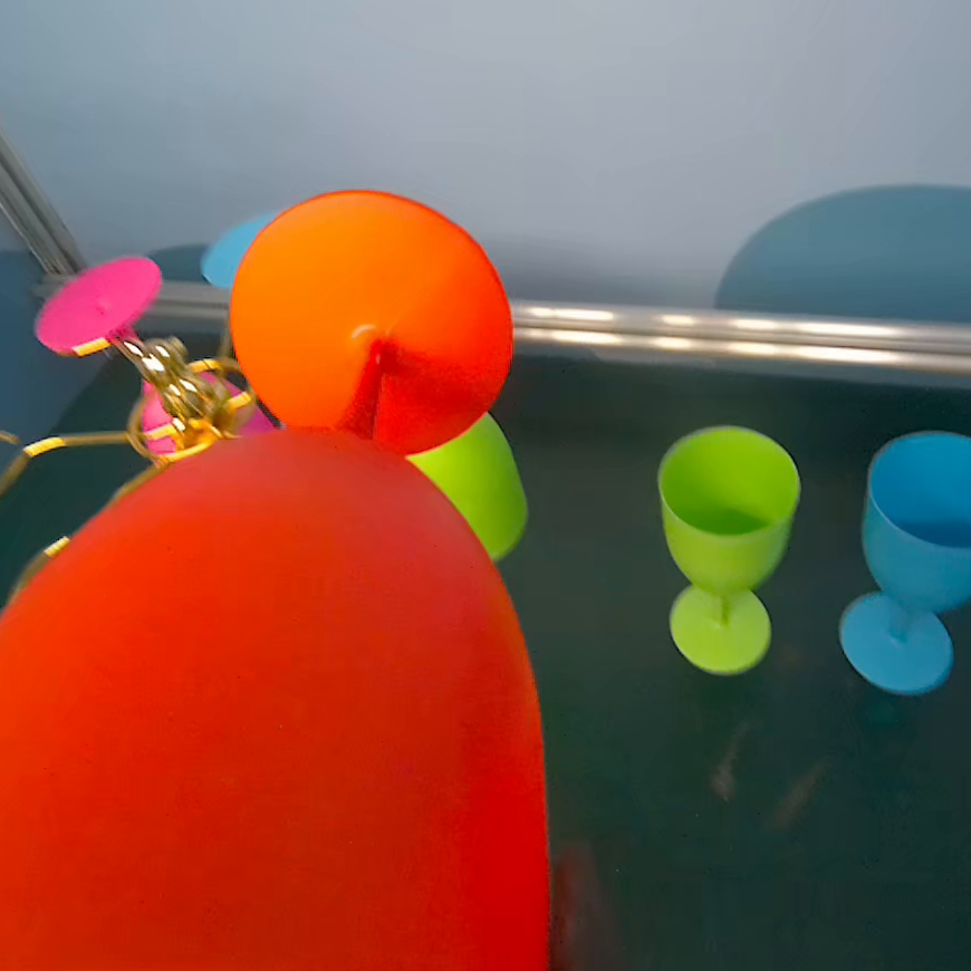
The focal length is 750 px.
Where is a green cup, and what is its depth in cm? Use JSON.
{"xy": [728, 476], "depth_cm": 50.7}
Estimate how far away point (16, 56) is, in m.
0.737
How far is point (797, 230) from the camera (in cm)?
65.9
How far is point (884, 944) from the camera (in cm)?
44.3
